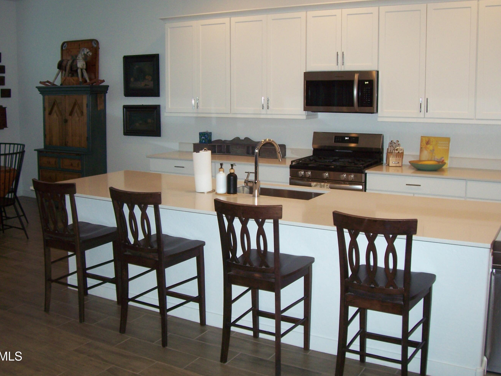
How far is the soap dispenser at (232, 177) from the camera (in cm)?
394.1
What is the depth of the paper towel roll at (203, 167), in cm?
409.3
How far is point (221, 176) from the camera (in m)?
3.851
